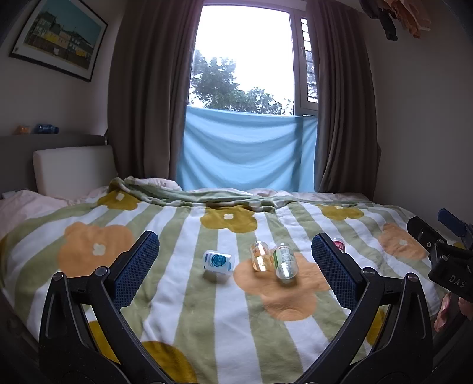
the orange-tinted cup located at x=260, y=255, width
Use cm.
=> 5.2 cm
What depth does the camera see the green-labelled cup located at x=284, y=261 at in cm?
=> 44.0 cm
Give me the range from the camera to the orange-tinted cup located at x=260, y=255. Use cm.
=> 48.7 cm
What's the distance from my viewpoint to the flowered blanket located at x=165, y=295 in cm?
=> 35.0 cm
